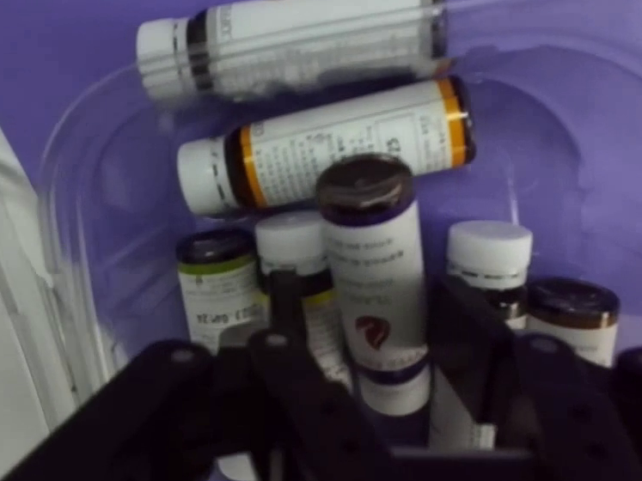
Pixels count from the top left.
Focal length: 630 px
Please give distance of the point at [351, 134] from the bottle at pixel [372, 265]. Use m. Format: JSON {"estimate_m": 0.035}
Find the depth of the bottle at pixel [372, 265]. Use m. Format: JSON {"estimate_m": 0.163}
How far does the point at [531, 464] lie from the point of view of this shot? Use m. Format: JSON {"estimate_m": 0.097}
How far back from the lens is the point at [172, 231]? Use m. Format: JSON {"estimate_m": 0.199}
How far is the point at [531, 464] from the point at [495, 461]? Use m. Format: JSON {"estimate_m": 0.005}
